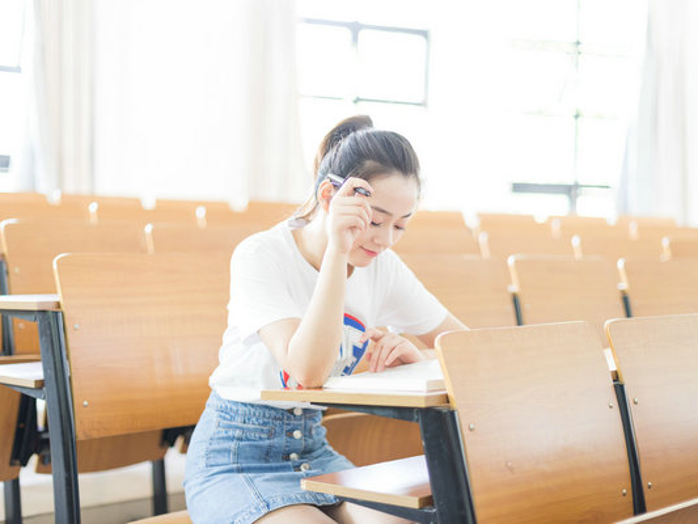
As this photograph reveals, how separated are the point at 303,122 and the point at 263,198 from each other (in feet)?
2.70

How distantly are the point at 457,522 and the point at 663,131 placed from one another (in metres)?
7.81

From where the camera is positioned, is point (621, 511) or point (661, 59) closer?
point (621, 511)

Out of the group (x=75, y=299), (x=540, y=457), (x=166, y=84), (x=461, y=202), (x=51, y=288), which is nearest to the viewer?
(x=540, y=457)

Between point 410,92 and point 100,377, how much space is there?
613cm

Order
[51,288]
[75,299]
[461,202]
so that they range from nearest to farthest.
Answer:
1. [75,299]
2. [51,288]
3. [461,202]

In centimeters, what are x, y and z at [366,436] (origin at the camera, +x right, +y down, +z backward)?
(5, 48, -224)

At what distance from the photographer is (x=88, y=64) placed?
572 centimetres

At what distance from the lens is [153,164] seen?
601cm

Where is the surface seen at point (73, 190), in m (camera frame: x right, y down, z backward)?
(-1.90, -0.49, -5.64)

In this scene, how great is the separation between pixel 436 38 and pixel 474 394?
6.69 m

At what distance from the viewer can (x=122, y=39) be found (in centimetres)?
588

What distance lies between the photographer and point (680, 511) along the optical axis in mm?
1160

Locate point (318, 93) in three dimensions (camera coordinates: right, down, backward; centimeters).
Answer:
(-26, -145, -709)

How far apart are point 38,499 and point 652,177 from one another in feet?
23.0

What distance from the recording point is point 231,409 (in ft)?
4.71

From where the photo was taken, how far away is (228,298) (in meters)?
1.94

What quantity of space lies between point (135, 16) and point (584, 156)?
4.51 m

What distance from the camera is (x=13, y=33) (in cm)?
570

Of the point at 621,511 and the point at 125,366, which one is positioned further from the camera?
the point at 125,366

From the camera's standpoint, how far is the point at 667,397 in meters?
1.44

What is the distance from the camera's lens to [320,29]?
23.0 ft

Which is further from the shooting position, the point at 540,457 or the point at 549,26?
the point at 549,26
